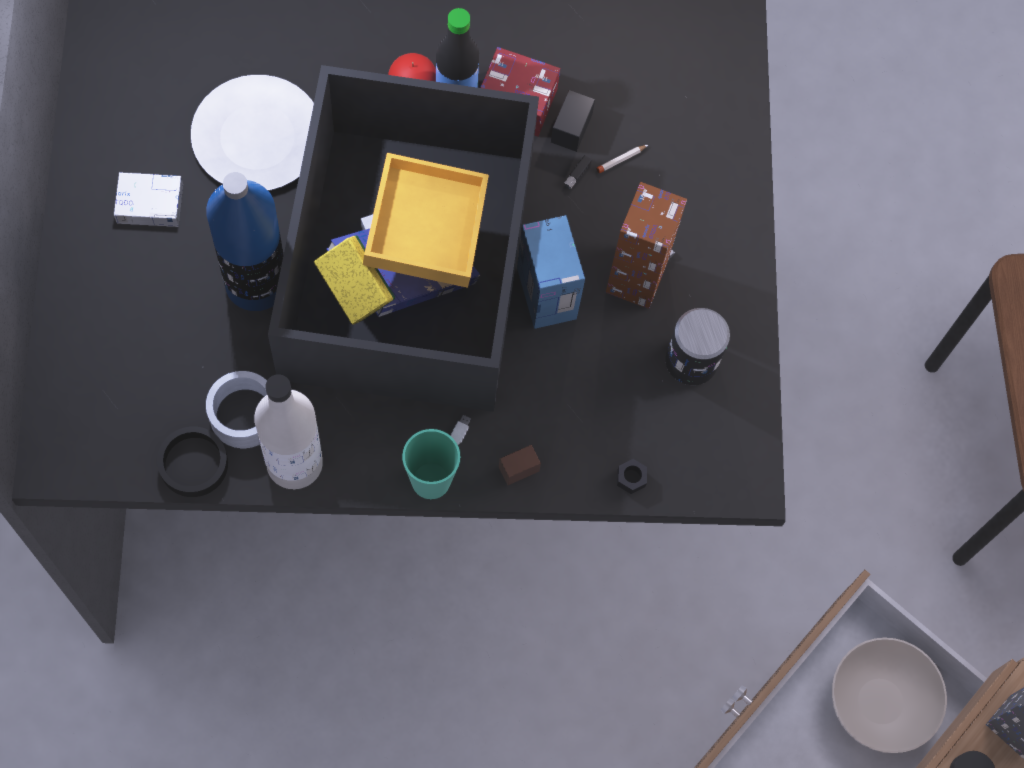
Camera distance of the box located at (645, 244)?
Answer: 2.39 metres
How far is the nut located at (638, 469) from me, looking through this camera?
Answer: 2.47 metres
depth from camera for the bottle located at (246, 241)
Answer: 2.32 metres
what is distance of the point at (559, 115) to the camera
Answer: 2.61 metres
